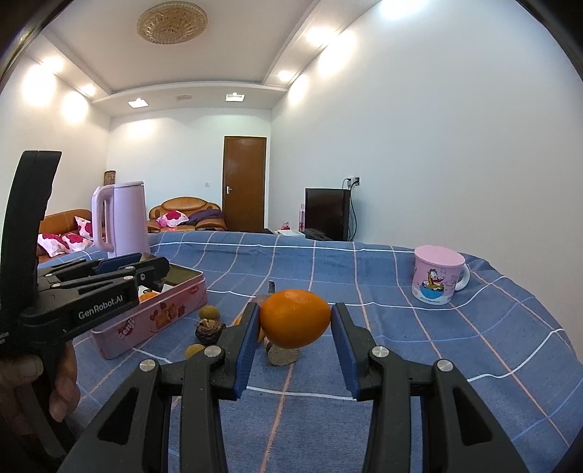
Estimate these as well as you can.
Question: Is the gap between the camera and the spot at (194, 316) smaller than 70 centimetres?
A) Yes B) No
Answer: A)

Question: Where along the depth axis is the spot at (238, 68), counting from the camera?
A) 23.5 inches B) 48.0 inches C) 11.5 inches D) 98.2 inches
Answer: D)

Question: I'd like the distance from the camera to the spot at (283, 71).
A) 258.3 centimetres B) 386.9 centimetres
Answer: A)

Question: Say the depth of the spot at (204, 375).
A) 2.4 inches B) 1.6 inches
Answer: A)

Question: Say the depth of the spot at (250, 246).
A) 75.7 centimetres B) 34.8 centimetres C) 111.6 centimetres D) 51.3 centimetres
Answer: D)

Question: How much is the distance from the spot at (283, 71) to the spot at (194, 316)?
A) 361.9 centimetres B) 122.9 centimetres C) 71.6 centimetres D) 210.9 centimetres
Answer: A)

